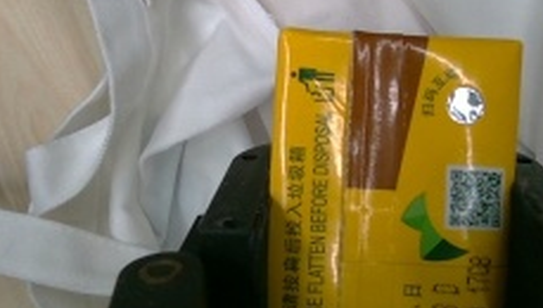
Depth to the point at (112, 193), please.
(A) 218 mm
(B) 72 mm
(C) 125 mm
(A) 218 mm
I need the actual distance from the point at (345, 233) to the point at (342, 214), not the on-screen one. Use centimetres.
0.3 cm
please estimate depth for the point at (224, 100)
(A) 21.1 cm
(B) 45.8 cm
(A) 21.1 cm
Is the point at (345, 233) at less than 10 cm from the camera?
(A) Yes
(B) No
(A) Yes
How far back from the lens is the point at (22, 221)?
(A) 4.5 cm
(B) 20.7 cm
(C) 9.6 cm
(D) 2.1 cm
(B) 20.7 cm
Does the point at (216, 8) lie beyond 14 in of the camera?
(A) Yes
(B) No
(B) No
